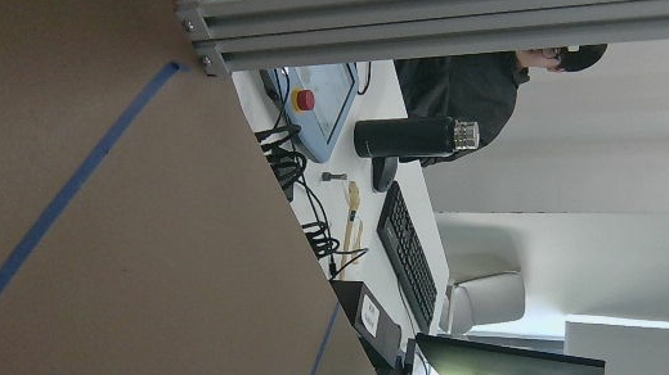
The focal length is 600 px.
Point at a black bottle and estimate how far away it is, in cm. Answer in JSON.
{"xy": [418, 136], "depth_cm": 107.9}
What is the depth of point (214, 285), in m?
0.55
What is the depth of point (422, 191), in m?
1.54
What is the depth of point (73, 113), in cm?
39.8
